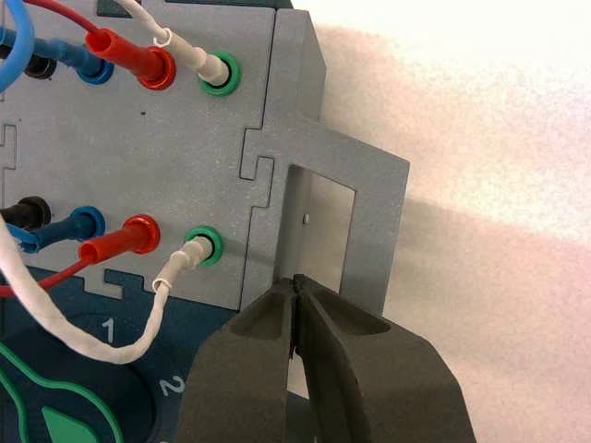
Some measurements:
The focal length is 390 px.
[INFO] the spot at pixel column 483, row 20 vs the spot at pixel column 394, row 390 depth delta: 116 mm
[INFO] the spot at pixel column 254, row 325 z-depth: 93 mm
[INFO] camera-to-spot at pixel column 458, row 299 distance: 210 mm
